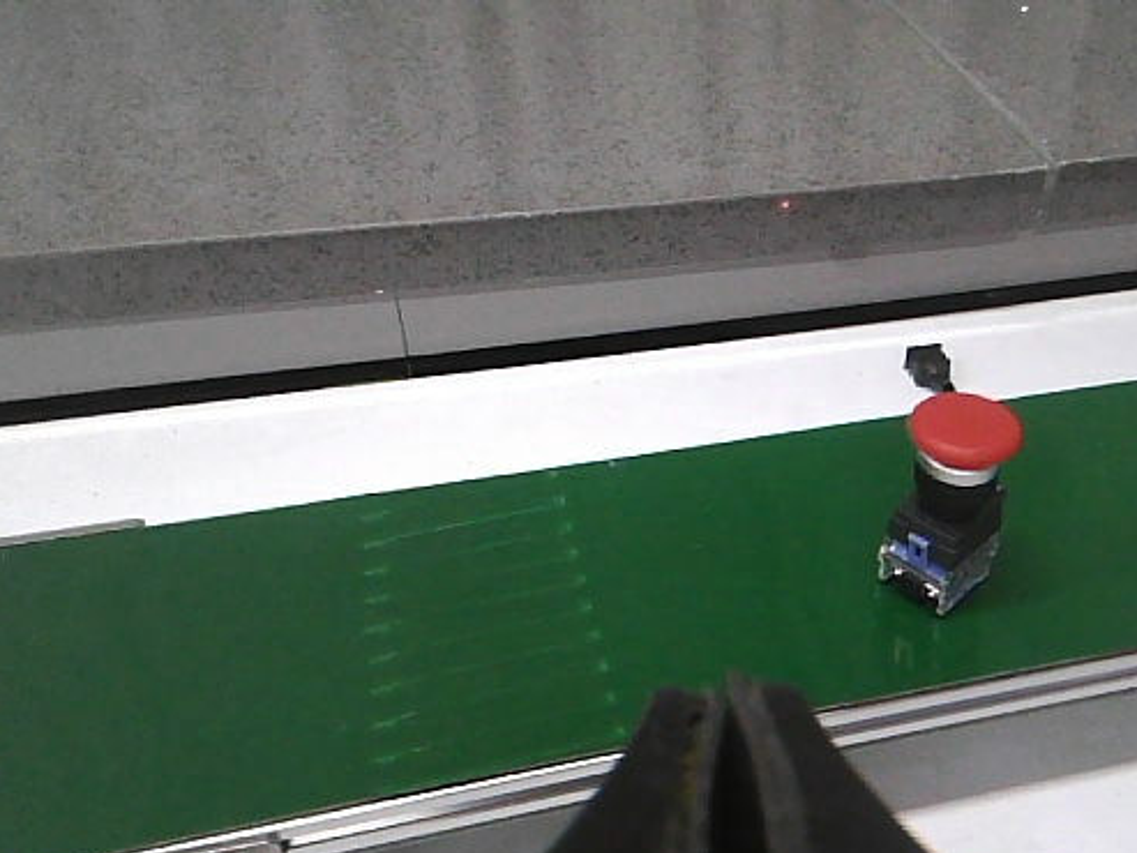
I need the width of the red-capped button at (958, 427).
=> About 4 centimetres, judging by the image.
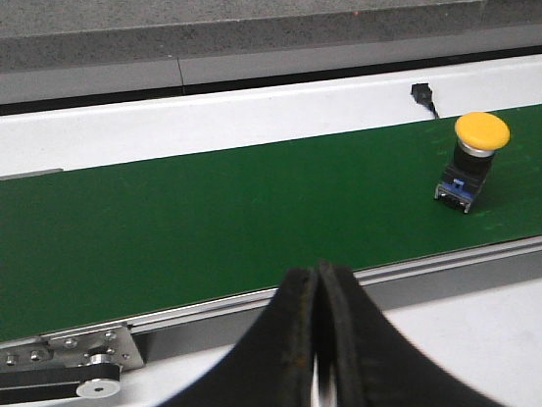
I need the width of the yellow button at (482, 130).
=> About 4 centimetres, judging by the image.
